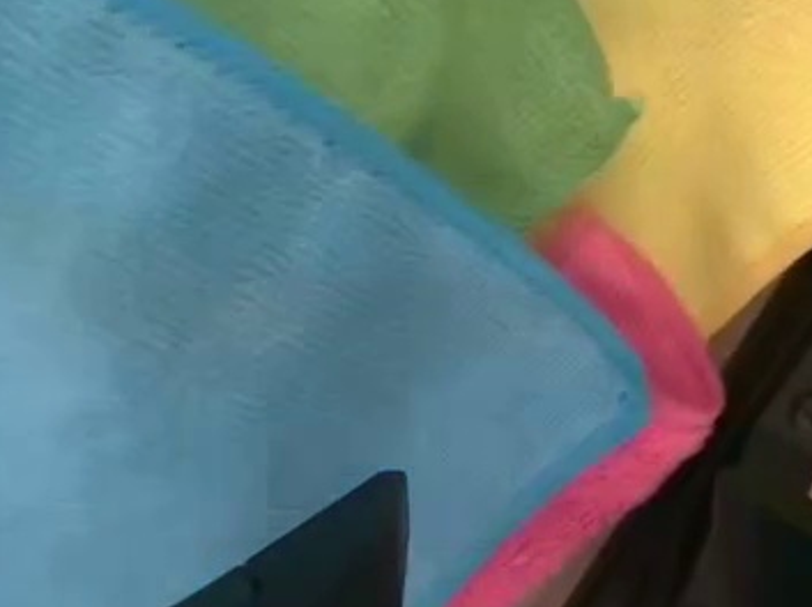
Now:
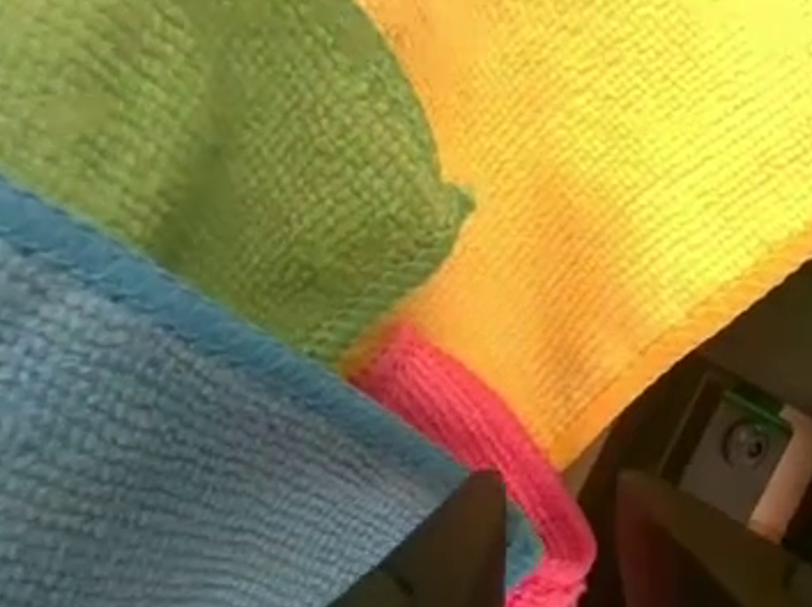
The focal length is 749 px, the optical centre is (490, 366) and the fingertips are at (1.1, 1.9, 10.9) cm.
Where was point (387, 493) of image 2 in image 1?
[554, 327]
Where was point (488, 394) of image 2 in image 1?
[649, 268]
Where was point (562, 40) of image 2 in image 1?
out of view
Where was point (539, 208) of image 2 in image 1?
[706, 119]
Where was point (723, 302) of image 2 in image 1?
out of view
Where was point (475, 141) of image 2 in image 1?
[657, 62]
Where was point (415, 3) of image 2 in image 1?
out of view
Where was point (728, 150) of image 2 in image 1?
out of view
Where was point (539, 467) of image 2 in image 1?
[685, 330]
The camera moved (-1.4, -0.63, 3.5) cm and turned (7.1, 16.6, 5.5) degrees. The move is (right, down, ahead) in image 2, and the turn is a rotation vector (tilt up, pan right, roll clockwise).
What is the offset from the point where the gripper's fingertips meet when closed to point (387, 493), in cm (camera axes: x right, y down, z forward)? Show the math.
Same point in image 1: (554, 327)
Lens distortion: small
Without the rotation = (554, 327) rotated by (-7.1, -16.6, -5.5) degrees = (335, 425)
Disparity in y = 425 − 493 = -68 px
Pixels from centre = 425 − 366 = 59 px
Depth = (focal length × move down − pixels from centre × move ahead) ÷ disparity = (749 × (-0.63) − 59 × 3.5) ÷ (-68) = (-471.87 − 206.5) ÷ (-68) = -678.37 ÷ (-68) = 10.0 cm
Right of the camera = (x − centre x) × depth ÷ focal length = (387 − 490) × 10.0 ÷ 749 = -1.4 cm
Down from the camera = (y − centre y) × depth ÷ focal length = (493 − 366) × 10.0 ÷ 749 = 1.7 cm
From the fingertips = (right, down, depth) − fingertips = (-1.4, 1.7, 10.0) − (1.1, 1.9, 10.9) = (-2.5, -0.2, -0.9) cm
Between the fingers? maybe
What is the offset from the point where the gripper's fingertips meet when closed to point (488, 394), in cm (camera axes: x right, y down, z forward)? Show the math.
Same point in image 1: (649, 268)
Lens distortion: small
Without the rotation = (649, 268) rotated by (-7.1, -16.6, -5.5) degrees = (424, 359)
Disparity in x = 424 − 488 = -64 px
Pixels from centre = 424 − 490 = -66 px
Depth = (focal length × move right − pixels from centre × move ahead) ÷ disparity = (749 × (-1.4) − (-66) × 3.5) ÷ (-64) = (-1048.6 − (-231)) ÷ (-64) = -817.6 ÷ (-64) = 12.8 cm
Right of the camera = (x − centre x) × depth ÷ focal length = (488 − 490) × 12.8 ÷ 749 = 0.0 cm
Down from the camera = (y − centre y) × depth ÷ focal length = (394 − 366) × 12.8 ÷ 749 = 0.5 cm
From the fingertips = (right, down, depth) − fingertips = (0.0, 0.5, 12.8) − (1.1, 1.9, 10.9) = (-1.1, -1.4, 1.9) cm
Between the fingers? no
